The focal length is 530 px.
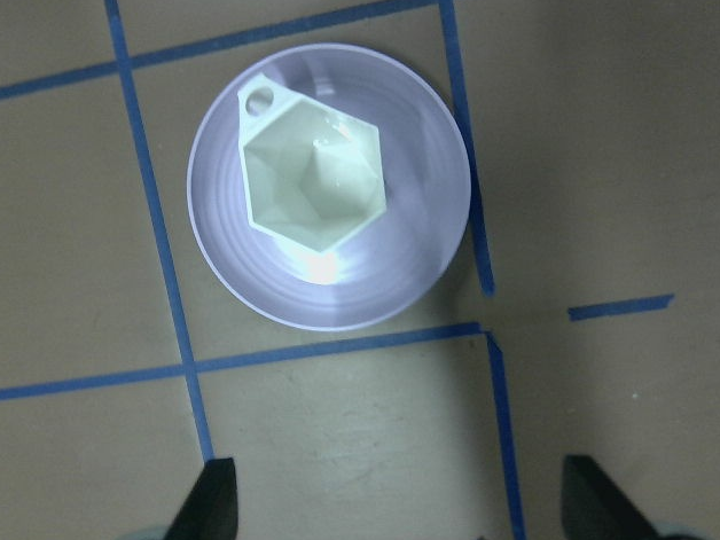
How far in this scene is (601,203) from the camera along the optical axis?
0.374 m

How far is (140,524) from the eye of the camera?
0.455 m

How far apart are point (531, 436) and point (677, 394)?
0.110 m

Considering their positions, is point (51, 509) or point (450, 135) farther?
point (51, 509)

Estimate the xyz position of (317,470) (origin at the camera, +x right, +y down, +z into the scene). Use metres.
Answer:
(-0.035, 0.162, 0.430)

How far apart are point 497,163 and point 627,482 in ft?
0.862

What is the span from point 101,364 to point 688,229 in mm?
459

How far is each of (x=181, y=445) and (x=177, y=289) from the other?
0.431 ft

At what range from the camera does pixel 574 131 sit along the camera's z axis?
36.8 centimetres

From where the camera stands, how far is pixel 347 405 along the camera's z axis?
41.8 cm

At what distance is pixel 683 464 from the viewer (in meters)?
0.397

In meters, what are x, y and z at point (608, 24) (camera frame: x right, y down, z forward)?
(0.167, -0.166, 0.356)

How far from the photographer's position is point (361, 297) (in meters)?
0.393

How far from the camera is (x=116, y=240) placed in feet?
1.366

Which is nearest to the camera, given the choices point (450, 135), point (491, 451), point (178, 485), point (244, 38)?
point (450, 135)

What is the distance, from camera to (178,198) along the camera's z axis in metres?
0.406

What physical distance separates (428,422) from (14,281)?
13.86 inches

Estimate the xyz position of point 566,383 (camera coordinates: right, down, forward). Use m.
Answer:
(0.155, 0.085, 0.397)

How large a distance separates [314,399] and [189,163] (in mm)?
202

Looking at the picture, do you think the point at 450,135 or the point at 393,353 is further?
the point at 393,353

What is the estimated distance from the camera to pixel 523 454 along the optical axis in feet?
1.343

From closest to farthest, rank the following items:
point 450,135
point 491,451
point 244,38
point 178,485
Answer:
1. point 450,135
2. point 244,38
3. point 491,451
4. point 178,485
